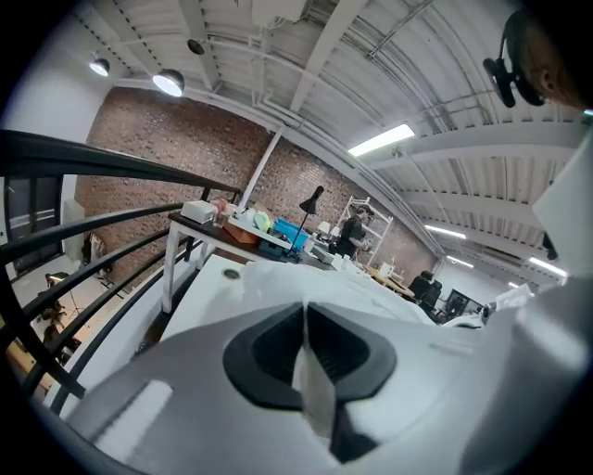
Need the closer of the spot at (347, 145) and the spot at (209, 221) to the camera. The spot at (209, 221)
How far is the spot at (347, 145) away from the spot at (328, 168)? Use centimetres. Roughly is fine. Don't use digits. Seventy centimetres
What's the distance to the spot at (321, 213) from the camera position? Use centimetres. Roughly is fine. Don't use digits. Three hundred sixteen centimetres
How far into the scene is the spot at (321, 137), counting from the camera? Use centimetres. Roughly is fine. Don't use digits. Two hundred forty-one centimetres
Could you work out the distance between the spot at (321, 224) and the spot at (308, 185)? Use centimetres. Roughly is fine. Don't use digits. One hundred three centimetres
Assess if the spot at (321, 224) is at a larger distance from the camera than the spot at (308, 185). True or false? False
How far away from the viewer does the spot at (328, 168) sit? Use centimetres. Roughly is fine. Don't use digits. Two hundred ninety-seven centimetres
